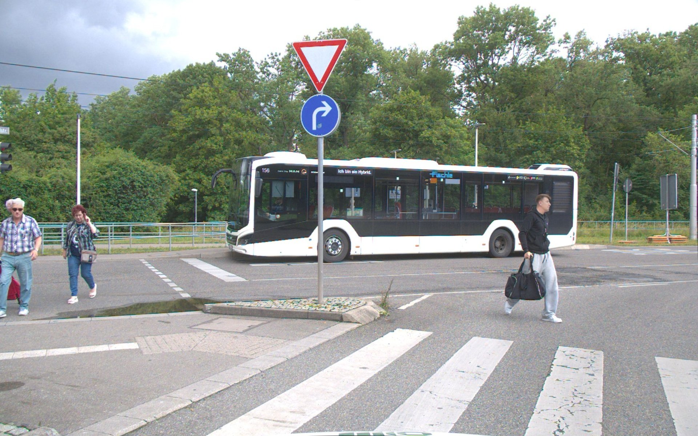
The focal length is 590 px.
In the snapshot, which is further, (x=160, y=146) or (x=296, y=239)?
(x=160, y=146)

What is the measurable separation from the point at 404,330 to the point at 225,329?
2284 mm

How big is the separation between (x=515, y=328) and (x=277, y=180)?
984cm

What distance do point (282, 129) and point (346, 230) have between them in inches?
1992

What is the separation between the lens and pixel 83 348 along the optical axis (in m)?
6.43

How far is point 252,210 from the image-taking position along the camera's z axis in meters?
16.1

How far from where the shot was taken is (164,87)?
240ft

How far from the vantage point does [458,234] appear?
18.7 m

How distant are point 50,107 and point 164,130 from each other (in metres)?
16.0

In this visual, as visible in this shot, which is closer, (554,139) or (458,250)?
(458,250)

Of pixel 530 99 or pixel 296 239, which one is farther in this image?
pixel 530 99

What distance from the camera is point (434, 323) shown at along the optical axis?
26.3 feet

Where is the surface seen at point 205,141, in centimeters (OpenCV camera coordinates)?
(-1509, -702, 5949)

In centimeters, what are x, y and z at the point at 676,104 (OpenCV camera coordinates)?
(3676, -1197, 6719)

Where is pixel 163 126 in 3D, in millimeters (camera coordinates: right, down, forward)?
(-23024, -10113, 70720)

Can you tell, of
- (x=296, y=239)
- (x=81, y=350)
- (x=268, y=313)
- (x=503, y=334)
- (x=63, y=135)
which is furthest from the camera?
(x=63, y=135)

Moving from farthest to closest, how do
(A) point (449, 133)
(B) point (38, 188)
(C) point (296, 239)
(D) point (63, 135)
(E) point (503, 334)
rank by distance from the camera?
1. (D) point (63, 135)
2. (A) point (449, 133)
3. (B) point (38, 188)
4. (C) point (296, 239)
5. (E) point (503, 334)

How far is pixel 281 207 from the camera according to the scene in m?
16.7

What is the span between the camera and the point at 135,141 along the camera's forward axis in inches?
2990

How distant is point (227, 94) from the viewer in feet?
247

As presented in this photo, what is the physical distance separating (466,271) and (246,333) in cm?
866

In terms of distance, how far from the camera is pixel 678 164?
5383 cm

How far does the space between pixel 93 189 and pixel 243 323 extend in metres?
31.8
